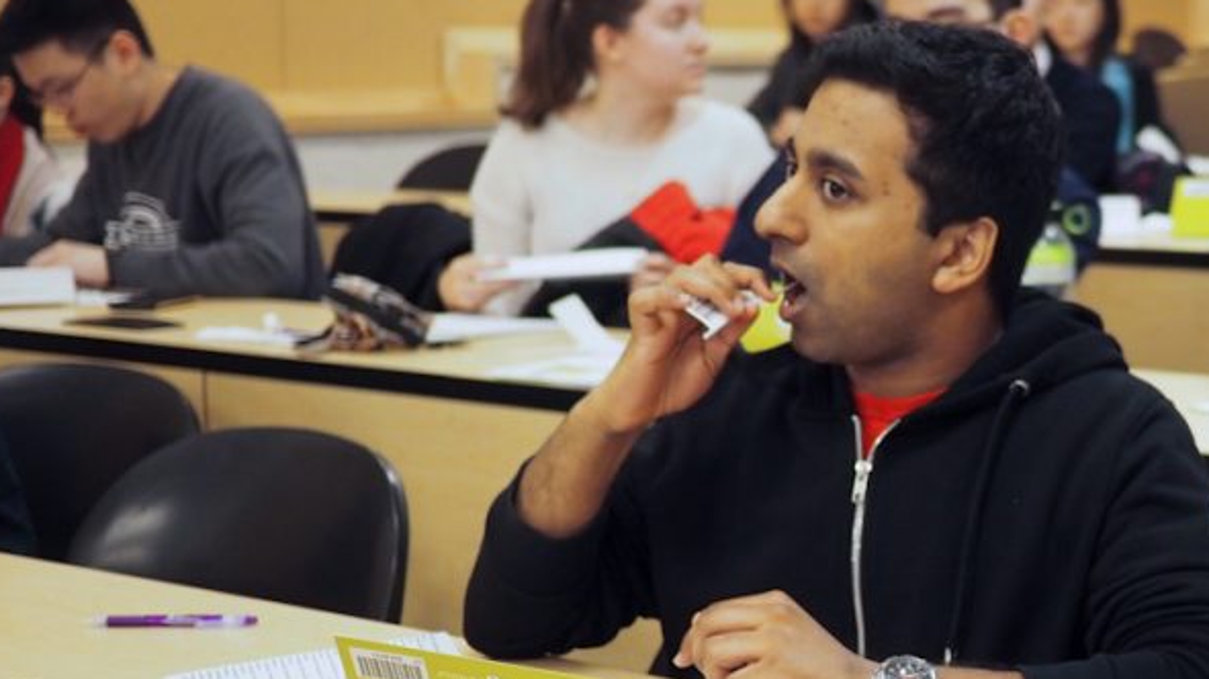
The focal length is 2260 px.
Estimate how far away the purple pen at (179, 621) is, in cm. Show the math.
Edge pixels: (99, 620), (259, 620)
Real size parallel to the image plane ≈ 14.5 cm
Size in pixels = 259 − 99 = 160 px
Depth = focal length × real size ÷ size in pixels = 2260 × 14.5 ÷ 160 = 204.8 cm
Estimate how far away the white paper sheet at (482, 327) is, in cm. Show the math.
Edge pixels: (428, 329), (556, 329)
Real size parallel to the image plane ≈ 20.8 cm
Size in pixels = 556 − 428 = 128 px
Depth = focal length × real size ÷ size in pixels = 2260 × 20.8 ÷ 128 = 367.2 cm
